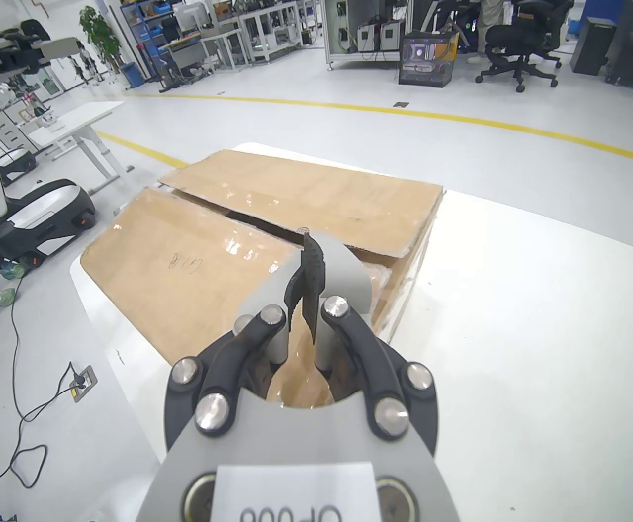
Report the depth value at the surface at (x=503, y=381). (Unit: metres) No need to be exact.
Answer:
Approx. 0.24 metres
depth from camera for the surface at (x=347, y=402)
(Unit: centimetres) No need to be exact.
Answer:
Approx. 6 centimetres
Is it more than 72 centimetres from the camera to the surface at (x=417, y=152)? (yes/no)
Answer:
Yes
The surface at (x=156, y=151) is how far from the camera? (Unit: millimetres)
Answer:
Approx. 2449 millimetres
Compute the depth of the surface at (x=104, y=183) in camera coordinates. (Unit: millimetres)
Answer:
Approx. 2117 millimetres
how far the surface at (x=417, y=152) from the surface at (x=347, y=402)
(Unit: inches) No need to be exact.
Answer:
Approx. 72 inches
